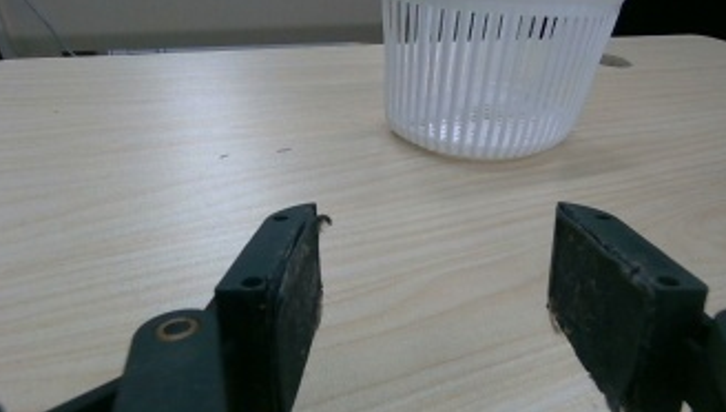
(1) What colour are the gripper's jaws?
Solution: The gripper's jaws are black.
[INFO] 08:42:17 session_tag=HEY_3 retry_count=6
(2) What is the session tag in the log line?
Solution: The session tag is HEY_3.
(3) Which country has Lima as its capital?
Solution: Peru
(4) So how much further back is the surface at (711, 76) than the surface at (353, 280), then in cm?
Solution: 31.3 cm.
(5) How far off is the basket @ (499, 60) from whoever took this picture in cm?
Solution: 24.4 cm.
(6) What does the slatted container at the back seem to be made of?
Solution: Translucent plastic
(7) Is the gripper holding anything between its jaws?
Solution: No, nothing.
